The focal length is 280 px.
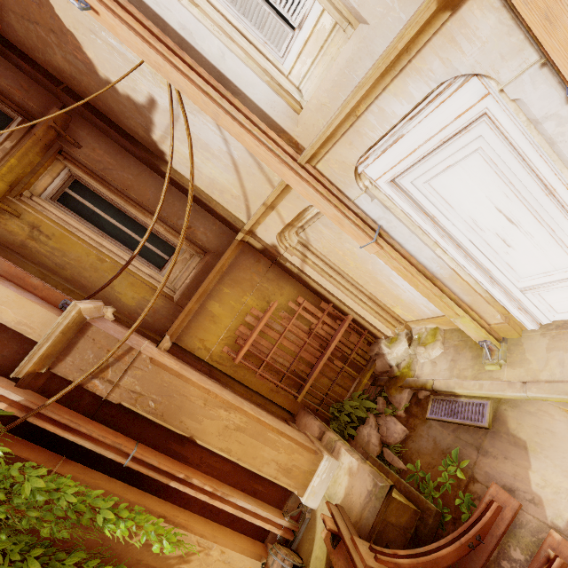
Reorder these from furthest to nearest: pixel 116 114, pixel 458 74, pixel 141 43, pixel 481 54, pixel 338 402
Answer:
1. pixel 338 402
2. pixel 116 114
3. pixel 141 43
4. pixel 458 74
5. pixel 481 54

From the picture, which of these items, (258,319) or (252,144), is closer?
(252,144)

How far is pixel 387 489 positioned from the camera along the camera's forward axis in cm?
373

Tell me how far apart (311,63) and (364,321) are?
4.90 m

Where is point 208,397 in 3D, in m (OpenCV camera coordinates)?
(-1.06, 1.57, 3.95)

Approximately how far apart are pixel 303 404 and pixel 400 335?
2688 millimetres

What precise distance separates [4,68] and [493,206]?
7930 millimetres

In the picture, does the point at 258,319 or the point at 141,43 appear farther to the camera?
the point at 258,319

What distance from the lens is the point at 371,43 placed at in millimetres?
2693

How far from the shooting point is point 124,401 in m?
3.61

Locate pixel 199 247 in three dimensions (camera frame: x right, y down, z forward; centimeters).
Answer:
(-177, -77, 594)

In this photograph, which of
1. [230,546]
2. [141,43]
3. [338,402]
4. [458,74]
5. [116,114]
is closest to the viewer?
[458,74]

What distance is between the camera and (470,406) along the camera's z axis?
15.7ft

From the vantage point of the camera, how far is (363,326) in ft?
21.5

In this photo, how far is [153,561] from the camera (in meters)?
3.63

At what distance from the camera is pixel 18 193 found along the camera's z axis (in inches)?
196

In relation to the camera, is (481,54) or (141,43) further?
(141,43)

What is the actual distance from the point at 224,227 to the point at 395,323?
14.1 feet

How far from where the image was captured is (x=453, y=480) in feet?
14.2

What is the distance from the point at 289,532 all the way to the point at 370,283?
447cm

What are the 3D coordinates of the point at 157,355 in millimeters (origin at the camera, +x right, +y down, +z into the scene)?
(-1807, 1021, 4059)

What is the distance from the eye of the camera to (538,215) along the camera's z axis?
329 cm

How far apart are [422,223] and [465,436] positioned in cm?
351
